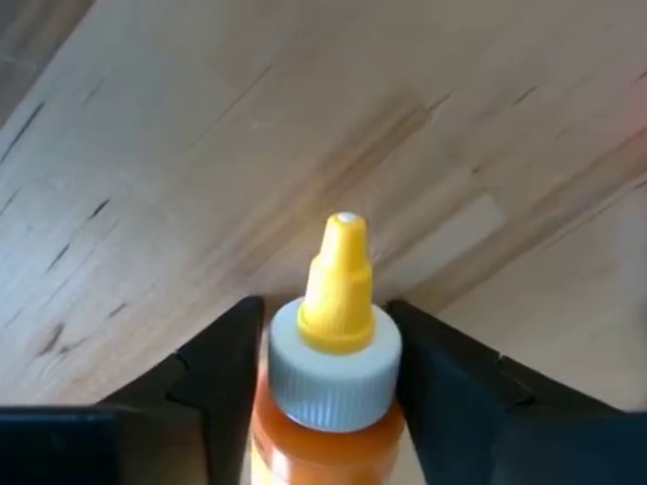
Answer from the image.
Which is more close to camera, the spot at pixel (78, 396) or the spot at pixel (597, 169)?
spot at pixel (597, 169)
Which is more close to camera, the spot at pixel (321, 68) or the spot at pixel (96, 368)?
spot at pixel (321, 68)
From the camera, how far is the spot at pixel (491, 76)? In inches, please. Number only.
3.1
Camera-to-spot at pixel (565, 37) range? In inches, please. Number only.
3.0
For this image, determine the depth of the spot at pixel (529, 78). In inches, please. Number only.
3.1
